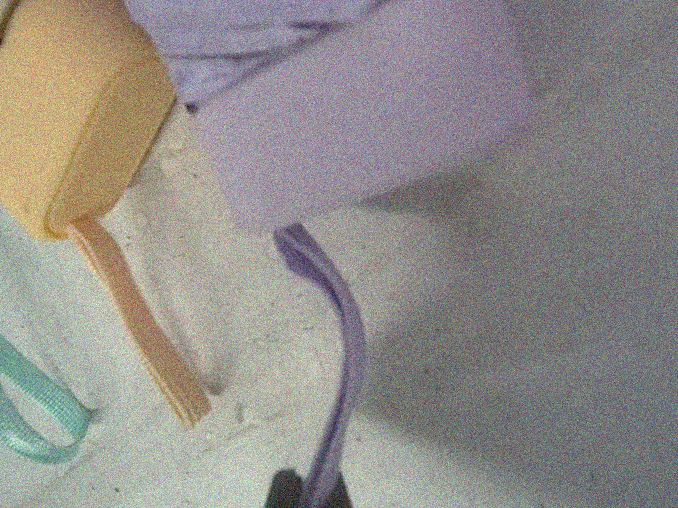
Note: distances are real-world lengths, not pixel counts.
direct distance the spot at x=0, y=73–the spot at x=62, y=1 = 1.9 cm.
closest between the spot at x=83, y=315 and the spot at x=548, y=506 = The spot at x=548, y=506.
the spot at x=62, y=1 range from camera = 8.4 cm.
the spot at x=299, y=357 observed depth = 11.6 cm.
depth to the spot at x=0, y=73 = 8.8 cm.
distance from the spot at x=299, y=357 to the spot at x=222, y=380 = 2.6 cm.
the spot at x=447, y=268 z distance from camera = 9.6 cm.
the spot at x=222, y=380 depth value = 12.8 cm.
